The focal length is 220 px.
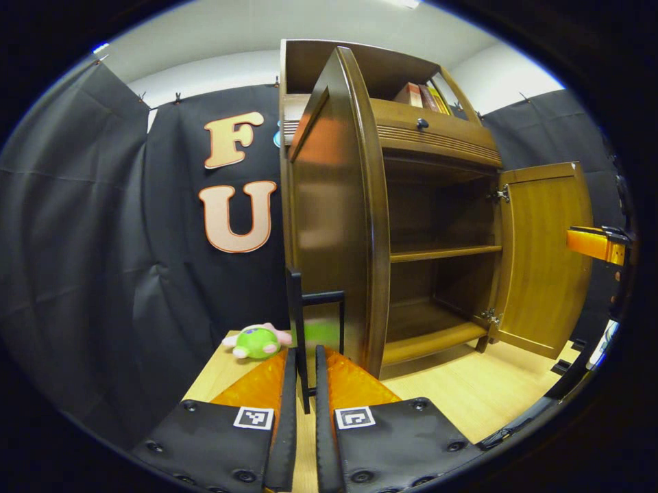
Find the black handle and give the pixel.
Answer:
(298, 322)

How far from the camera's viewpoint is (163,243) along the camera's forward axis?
2.408 ft

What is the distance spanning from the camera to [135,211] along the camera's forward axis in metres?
0.619

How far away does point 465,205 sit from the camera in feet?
2.020

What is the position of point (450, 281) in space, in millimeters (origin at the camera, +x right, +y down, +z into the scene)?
(462, 147, 728)

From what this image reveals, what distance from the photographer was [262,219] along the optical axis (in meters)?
0.861

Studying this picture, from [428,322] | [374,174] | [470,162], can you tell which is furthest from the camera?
[428,322]

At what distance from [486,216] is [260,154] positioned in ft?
2.921

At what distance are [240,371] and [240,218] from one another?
66.1cm

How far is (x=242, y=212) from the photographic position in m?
0.842

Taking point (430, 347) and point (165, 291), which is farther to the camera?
point (165, 291)

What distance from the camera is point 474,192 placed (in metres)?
0.557

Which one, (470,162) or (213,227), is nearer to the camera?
(470,162)

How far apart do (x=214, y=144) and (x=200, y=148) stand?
0.237ft

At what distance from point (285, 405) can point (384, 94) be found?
1.125 meters

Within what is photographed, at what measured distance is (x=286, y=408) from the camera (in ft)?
0.212

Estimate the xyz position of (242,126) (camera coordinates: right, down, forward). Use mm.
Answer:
(-376, -636, 813)

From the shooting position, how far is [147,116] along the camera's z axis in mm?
637
